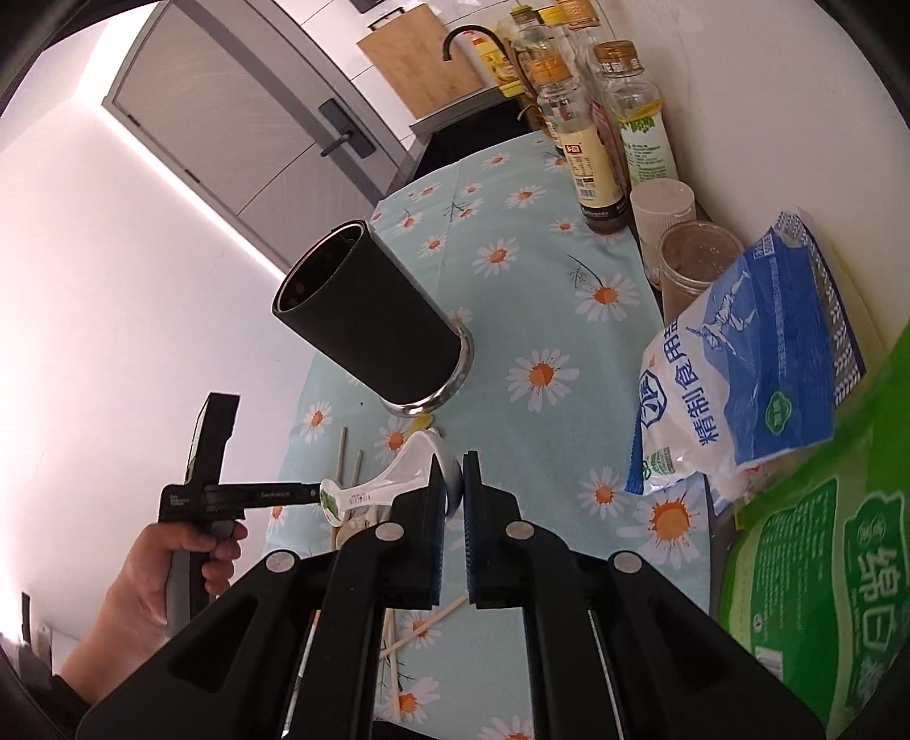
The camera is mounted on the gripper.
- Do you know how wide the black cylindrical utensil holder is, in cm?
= 9.5
